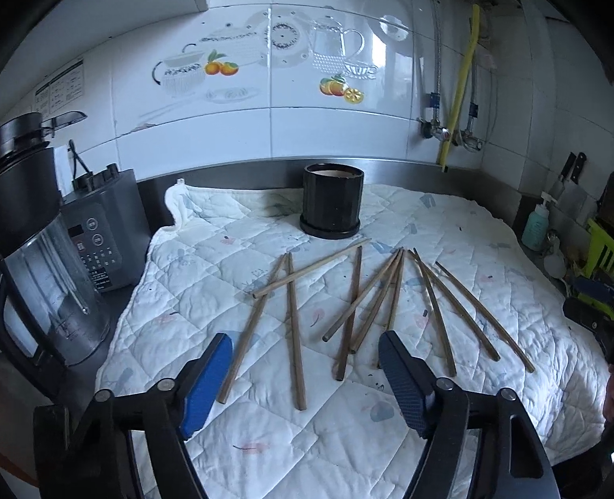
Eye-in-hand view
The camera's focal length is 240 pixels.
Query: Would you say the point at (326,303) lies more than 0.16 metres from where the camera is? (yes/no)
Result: Yes
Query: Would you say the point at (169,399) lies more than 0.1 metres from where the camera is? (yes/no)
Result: No
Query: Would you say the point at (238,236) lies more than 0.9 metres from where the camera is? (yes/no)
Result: No
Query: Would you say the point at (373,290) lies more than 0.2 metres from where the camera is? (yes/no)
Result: Yes
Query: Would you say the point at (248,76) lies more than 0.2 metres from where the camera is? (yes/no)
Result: Yes
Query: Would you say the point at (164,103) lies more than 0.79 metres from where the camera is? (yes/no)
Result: No
